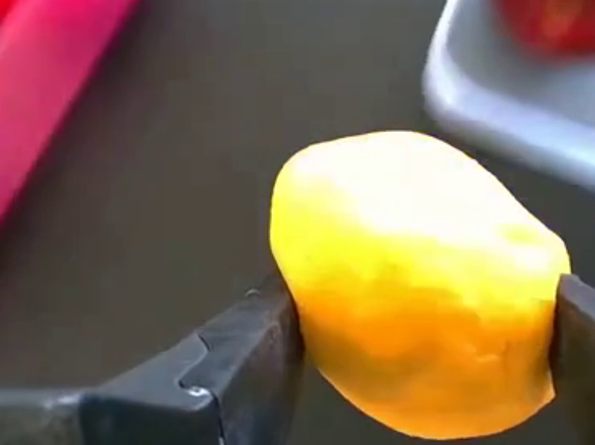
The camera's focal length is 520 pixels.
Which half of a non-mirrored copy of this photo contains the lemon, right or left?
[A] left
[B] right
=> [B]
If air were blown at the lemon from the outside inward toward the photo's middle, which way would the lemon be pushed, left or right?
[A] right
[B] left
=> [B]
